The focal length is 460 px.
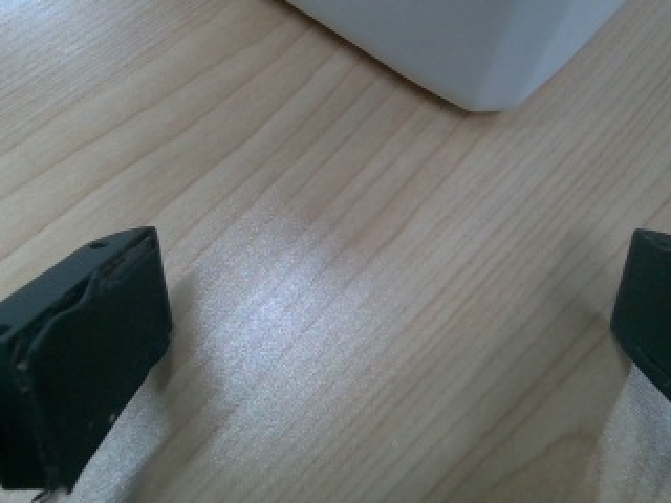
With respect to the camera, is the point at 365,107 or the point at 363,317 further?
the point at 365,107

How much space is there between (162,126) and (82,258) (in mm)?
56

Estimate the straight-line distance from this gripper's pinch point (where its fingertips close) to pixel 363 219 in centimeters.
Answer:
0.6

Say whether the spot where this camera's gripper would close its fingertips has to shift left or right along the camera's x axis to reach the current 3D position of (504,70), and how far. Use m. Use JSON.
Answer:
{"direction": "right", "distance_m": 0.025}

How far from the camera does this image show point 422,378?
0.306ft

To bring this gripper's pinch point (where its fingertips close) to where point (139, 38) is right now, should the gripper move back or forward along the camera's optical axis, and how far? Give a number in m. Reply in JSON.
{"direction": "forward", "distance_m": 0.025}

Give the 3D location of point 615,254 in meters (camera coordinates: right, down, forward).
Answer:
(0.066, 0.001, 0.102)

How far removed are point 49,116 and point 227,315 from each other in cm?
7.4

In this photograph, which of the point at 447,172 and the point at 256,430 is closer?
the point at 256,430

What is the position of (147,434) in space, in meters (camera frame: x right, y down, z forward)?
(-0.037, 0.036, 0.091)

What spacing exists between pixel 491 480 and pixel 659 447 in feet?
0.114

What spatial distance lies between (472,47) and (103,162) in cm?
9.2

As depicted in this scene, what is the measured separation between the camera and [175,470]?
0.291 feet

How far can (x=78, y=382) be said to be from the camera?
6.6 cm

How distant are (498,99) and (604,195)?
0.119ft

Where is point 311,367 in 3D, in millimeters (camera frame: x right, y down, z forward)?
(-5, 24, 95)

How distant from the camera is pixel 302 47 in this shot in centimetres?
12.9

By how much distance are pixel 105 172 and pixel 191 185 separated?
0.072ft

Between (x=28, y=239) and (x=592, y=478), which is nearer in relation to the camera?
(x=592, y=478)

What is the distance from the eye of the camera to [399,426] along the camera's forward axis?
90mm

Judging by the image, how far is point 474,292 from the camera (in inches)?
3.94

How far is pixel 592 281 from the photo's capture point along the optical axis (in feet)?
0.328

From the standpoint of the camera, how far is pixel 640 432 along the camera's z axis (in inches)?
3.44

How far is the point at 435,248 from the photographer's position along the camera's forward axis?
0.105m

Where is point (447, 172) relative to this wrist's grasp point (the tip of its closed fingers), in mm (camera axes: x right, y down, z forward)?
(17, -15, 5)
